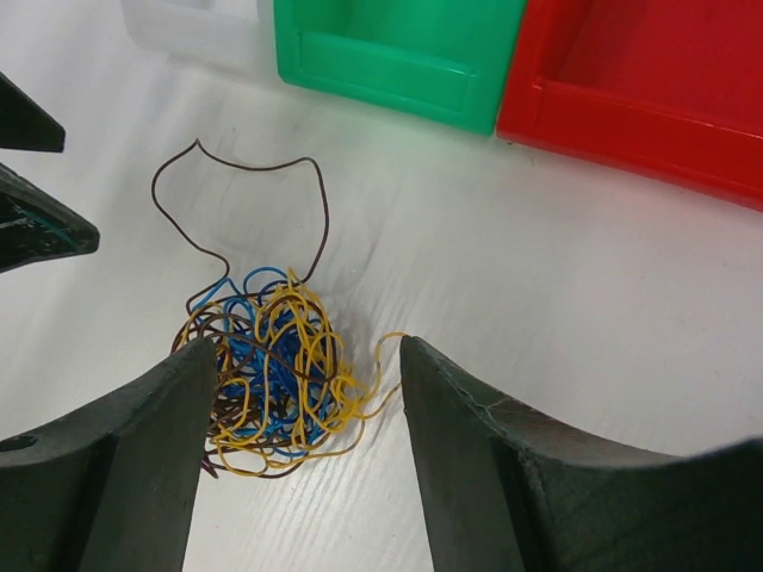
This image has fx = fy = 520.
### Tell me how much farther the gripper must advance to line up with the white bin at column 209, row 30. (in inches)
Only counting the approach direction, the white bin at column 209, row 30 is forward of the fingertip plane by 8.6 inches.

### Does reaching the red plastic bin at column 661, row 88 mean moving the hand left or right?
To bring the tool in line with the red plastic bin at column 661, row 88, nudge it right.

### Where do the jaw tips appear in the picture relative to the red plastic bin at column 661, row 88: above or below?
In the picture, the jaw tips are below the red plastic bin at column 661, row 88.

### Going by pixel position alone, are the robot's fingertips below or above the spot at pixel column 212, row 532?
The robot's fingertips appear above the spot at pixel column 212, row 532 in the picture.

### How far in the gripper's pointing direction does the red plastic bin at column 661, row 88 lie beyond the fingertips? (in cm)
The gripper's remaining advance to be level with the red plastic bin at column 661, row 88 is 13.6 centimeters.

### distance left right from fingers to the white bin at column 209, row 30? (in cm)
The TCP must translate sideways to align with the white bin at column 209, row 30, by 5.6 centimeters left.

